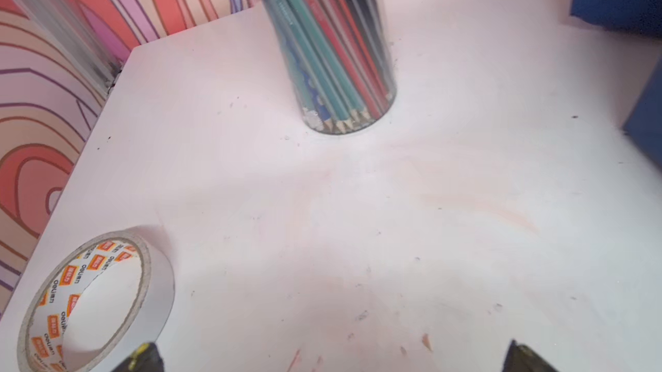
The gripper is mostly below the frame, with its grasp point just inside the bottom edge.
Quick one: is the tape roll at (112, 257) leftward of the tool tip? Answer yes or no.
yes
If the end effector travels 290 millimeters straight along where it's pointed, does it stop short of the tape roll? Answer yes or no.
no
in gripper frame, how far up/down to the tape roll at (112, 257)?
down 82 millimeters
